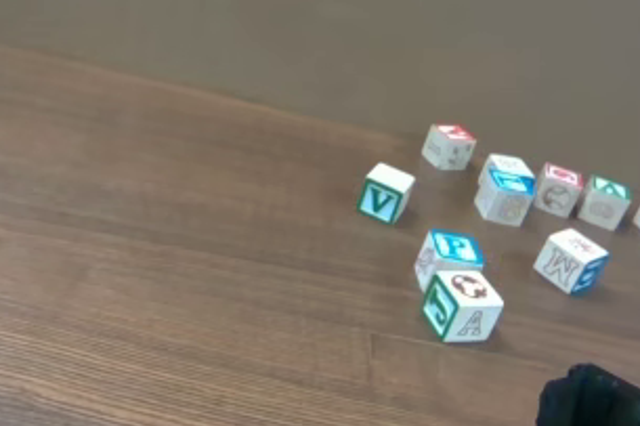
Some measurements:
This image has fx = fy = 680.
Operator: Hey, how wide's the pale cube near (x=573, y=259)? (Unit: millimetres) Just the number.
Robot: 39
